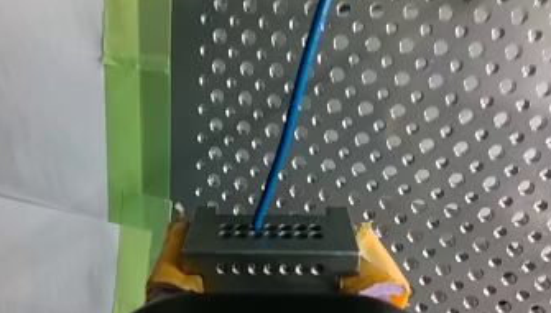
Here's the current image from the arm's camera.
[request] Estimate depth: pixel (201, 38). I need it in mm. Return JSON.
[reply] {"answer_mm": 333}
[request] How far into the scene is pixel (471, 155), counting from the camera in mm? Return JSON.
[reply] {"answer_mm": 310}
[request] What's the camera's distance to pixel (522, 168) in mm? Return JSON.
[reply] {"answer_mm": 305}
